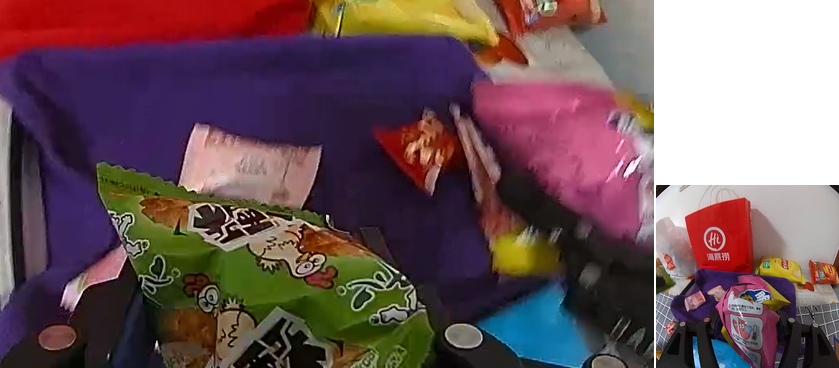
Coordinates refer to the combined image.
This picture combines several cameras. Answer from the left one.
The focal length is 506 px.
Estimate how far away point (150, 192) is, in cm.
10.0
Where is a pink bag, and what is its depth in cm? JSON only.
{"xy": [578, 149], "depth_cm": 17.5}
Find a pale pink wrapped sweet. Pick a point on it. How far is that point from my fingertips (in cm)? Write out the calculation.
Where the fingertips would meet: at (257, 243), depth ≈ 13.1 cm
Pale pink wrapped sweet: at (248, 154), depth ≈ 28.9 cm
Forward = object depth - fingertip depth = 28.9 - 13.1 = 15.8 cm
Right of the fingertips ≈ -0.6 cm
Down from the fingertips ≈ -1.0 cm
Distance = √(forward² + right² + down²) = √(15.8² + (-0.6)² + (-1.0)²) = 15.8 cm
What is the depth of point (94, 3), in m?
0.281
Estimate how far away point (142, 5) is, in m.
0.295
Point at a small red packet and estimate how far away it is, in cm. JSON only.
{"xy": [424, 149], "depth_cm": 31.4}
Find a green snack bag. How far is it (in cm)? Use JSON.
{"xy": [267, 330], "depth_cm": 7.5}
